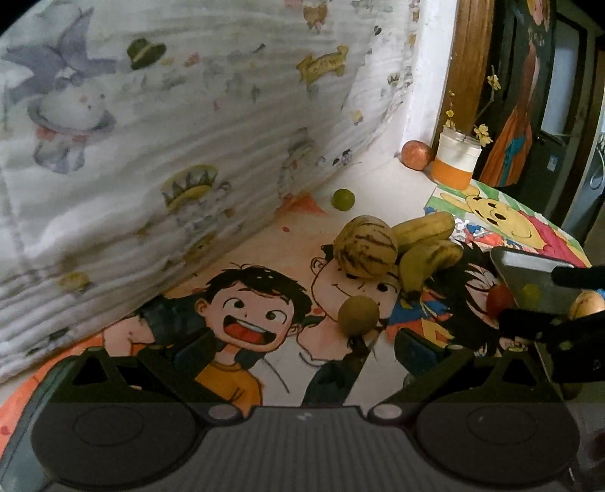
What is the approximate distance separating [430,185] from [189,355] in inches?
19.02

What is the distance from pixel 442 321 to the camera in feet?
0.667

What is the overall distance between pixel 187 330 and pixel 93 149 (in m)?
0.121

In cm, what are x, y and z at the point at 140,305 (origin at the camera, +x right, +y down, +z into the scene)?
(-10.6, 2.8, 15.6)

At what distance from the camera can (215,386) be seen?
0.458 ft

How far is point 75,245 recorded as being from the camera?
0.303 ft

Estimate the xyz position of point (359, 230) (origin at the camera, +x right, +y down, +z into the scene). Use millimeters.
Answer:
(41, -25, 212)

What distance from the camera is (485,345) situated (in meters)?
0.186

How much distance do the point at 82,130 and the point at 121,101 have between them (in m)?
0.020

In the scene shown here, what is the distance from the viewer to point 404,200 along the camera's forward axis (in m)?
0.383

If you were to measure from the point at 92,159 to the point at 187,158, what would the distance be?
0.051m

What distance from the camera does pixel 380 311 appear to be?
0.672 ft

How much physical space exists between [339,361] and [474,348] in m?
0.112

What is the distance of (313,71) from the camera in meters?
0.173

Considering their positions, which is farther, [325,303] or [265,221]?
[265,221]

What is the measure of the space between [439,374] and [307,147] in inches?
7.86

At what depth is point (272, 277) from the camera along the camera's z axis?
0.219 metres

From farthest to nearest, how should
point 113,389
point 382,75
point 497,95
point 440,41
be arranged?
point 497,95 → point 440,41 → point 382,75 → point 113,389

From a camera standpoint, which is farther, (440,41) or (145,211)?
(440,41)

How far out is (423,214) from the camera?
1.169ft

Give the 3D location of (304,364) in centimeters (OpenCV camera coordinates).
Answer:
(-0.1, 6.2, 16.4)

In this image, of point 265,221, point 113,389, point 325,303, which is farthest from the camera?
point 265,221

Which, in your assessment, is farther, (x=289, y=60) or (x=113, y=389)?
(x=289, y=60)
